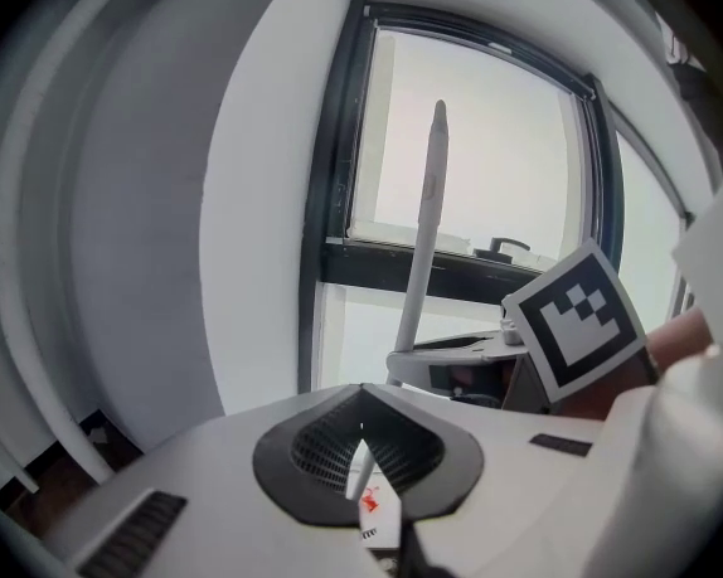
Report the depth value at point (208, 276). approximately 14.0 cm
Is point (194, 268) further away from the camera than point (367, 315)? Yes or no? no
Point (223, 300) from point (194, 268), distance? approximately 4.6 cm
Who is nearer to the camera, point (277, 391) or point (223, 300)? point (223, 300)
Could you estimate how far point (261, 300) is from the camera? approximately 24.3 cm
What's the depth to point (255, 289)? approximately 22.4 cm
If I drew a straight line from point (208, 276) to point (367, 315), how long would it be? approximately 40.0 cm
